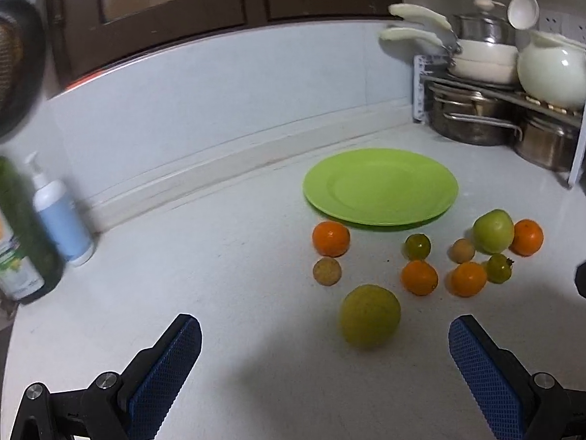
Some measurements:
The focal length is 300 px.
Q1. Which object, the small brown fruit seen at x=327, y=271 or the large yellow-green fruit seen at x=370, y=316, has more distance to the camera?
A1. the small brown fruit

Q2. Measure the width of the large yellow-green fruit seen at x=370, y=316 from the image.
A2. 4.8 cm

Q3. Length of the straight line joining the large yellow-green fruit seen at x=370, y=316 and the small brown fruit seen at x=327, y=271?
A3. 8.3 cm

